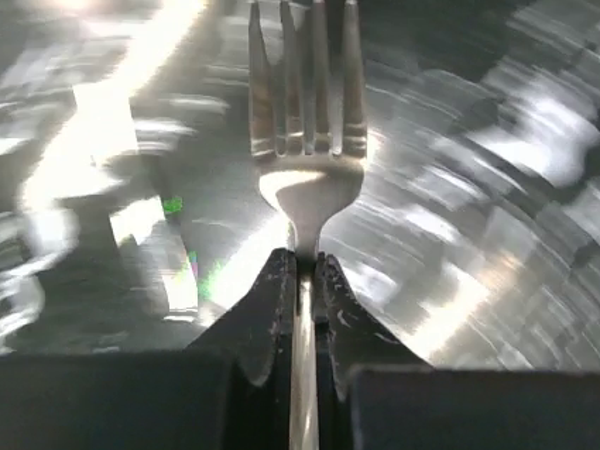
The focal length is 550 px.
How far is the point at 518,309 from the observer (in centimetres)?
27.0

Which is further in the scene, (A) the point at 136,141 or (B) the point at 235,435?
(A) the point at 136,141

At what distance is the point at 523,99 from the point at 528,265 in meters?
0.08

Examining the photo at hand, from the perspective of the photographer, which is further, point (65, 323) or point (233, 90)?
point (65, 323)

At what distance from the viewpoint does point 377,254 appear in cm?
25.5

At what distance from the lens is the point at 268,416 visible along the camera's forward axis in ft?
0.16

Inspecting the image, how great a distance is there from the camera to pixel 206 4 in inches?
8.34

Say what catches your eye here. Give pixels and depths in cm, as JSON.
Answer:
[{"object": "silver fork", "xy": [311, 186], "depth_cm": 13.2}]

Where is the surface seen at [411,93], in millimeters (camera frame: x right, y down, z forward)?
(47, -55, 228)

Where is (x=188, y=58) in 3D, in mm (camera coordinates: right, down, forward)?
(-45, -67, 219)

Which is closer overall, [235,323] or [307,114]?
[235,323]

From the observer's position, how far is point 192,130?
0.757 feet

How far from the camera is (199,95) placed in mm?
225

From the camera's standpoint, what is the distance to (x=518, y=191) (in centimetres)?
24.6

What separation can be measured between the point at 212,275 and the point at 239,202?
0.125 ft

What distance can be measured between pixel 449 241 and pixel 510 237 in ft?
0.10

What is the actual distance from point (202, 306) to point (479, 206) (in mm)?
136

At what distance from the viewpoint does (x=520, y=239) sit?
255mm
